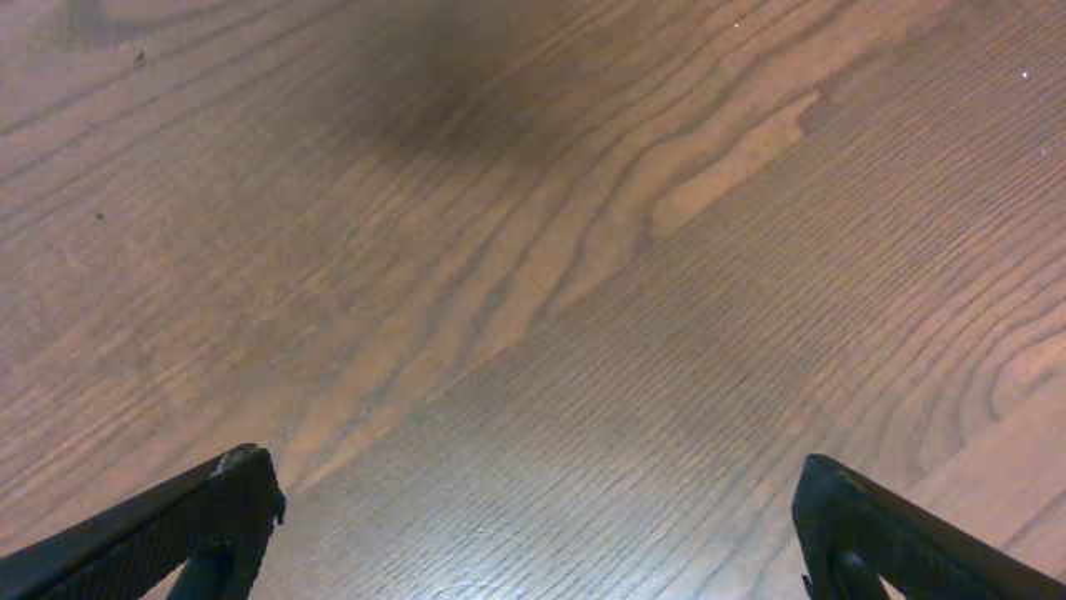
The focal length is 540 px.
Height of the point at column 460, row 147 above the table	0.0 centimetres
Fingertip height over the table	18.2 centimetres
